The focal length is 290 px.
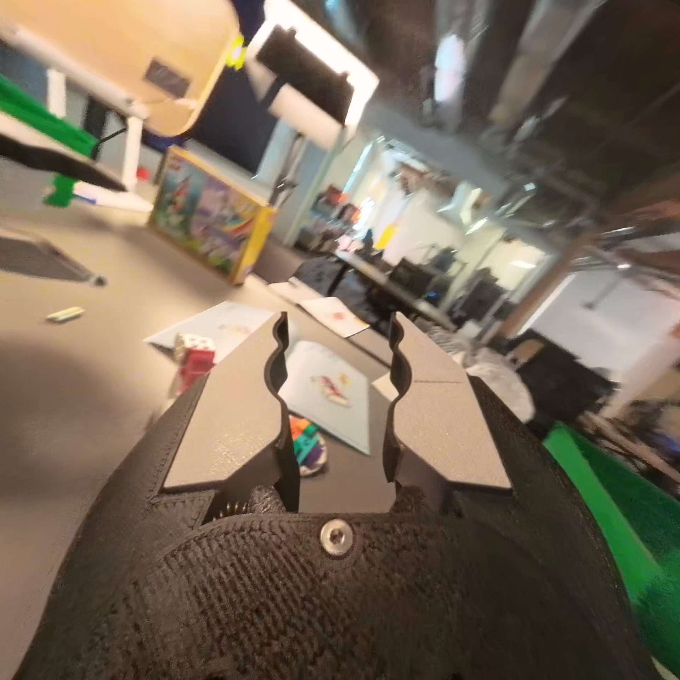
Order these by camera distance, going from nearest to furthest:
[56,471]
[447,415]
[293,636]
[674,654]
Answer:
[293,636]
[447,415]
[56,471]
[674,654]

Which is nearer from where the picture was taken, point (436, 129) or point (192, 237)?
point (192, 237)

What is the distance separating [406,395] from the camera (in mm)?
85

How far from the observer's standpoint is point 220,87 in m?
1.600

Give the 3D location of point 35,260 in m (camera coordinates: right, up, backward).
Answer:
(-0.155, 0.040, -0.145)

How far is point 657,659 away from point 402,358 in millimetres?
363

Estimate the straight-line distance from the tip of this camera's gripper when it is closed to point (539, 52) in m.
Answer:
3.583

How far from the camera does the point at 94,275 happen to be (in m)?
0.316

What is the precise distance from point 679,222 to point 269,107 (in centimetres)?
459.2

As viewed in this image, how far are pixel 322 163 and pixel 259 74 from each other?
16.540 ft

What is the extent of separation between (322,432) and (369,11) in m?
4.843

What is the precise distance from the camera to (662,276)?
4376 mm

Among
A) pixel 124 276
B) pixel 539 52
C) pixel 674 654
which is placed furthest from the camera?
pixel 539 52

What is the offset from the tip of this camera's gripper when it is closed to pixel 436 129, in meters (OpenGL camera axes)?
(1.506, 3.277, -4.298)

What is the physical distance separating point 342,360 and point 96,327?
0.983 ft

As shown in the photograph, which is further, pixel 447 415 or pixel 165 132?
pixel 165 132

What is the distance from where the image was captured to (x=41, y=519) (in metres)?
0.136

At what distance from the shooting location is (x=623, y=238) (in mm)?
3849

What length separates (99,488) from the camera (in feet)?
0.516

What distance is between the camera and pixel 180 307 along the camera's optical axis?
0.351 m

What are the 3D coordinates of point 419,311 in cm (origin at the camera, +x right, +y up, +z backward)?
(65.1, 23.1, -233.7)

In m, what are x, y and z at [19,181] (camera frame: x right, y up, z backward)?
(-0.206, 0.102, -0.183)

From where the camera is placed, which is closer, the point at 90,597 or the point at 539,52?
the point at 90,597

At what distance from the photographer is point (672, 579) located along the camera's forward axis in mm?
305

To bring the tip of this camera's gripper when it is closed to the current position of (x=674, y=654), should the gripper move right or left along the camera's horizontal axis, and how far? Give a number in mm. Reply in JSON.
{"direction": "right", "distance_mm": 268}

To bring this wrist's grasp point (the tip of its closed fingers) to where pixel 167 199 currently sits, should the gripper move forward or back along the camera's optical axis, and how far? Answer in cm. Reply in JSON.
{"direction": "forward", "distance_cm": 32.9}

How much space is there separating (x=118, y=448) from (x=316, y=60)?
0.632 m
